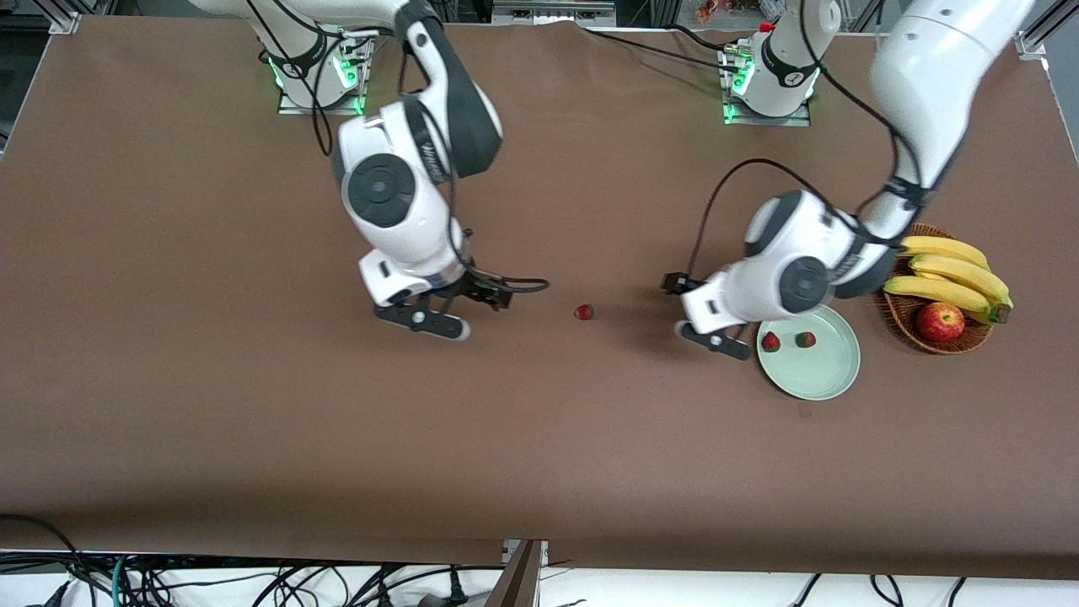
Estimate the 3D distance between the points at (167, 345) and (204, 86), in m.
0.623
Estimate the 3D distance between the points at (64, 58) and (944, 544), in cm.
211.9
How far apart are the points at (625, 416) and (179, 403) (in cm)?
84.6
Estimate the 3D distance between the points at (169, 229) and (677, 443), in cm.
112.9
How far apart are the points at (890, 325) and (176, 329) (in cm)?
141.5
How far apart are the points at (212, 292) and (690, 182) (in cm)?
102.4
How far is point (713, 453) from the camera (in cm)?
101.4
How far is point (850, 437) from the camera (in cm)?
102.5
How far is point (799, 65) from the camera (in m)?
1.106
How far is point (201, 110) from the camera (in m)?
1.259
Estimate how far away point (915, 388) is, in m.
1.055
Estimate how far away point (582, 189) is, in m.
1.192
